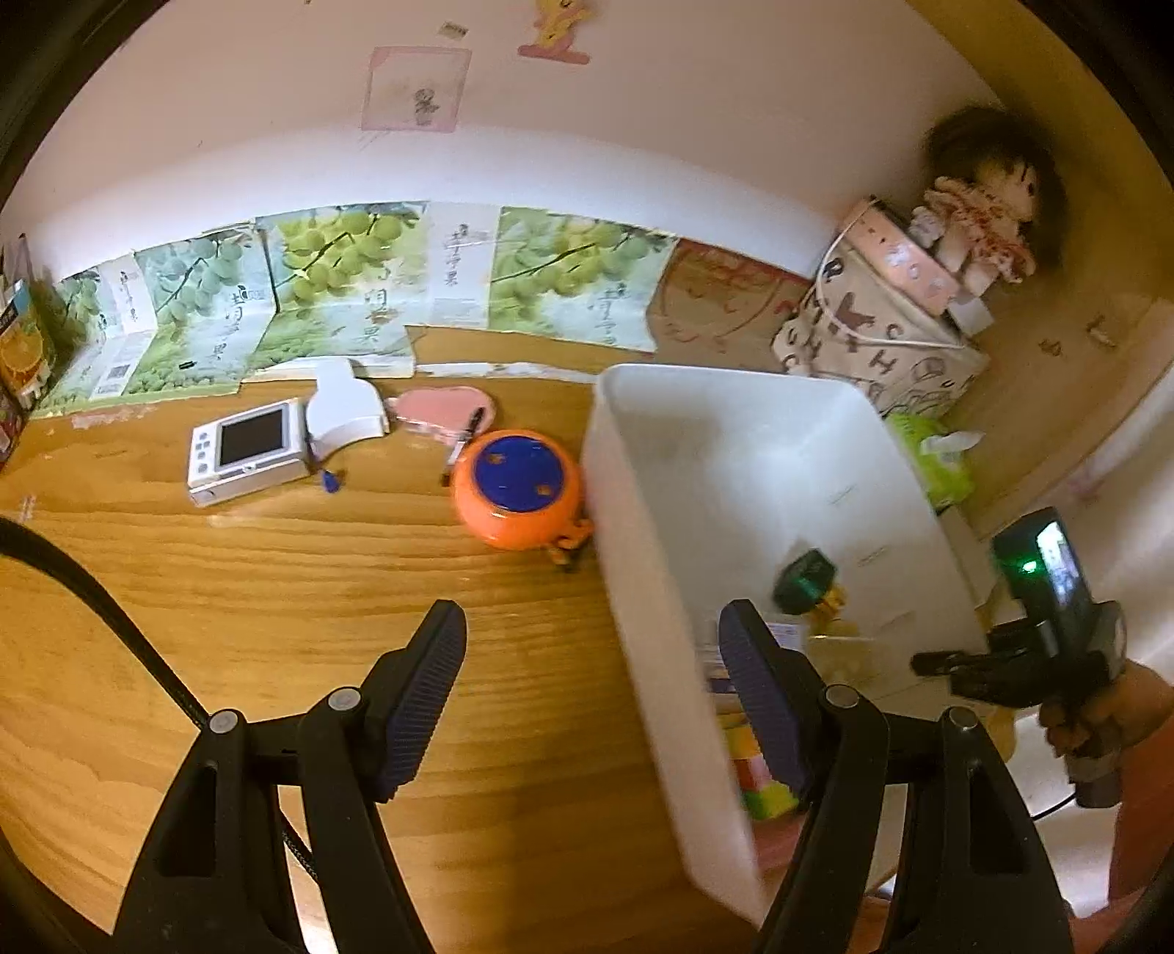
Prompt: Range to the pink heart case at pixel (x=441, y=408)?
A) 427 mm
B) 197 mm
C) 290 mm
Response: C) 290 mm

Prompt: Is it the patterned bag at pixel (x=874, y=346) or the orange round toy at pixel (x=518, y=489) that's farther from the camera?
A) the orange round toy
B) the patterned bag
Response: B) the patterned bag

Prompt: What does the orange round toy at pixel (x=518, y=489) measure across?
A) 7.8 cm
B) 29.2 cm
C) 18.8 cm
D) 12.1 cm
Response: A) 7.8 cm

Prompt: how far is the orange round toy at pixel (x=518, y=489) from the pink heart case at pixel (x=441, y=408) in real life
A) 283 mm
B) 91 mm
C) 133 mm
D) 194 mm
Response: B) 91 mm

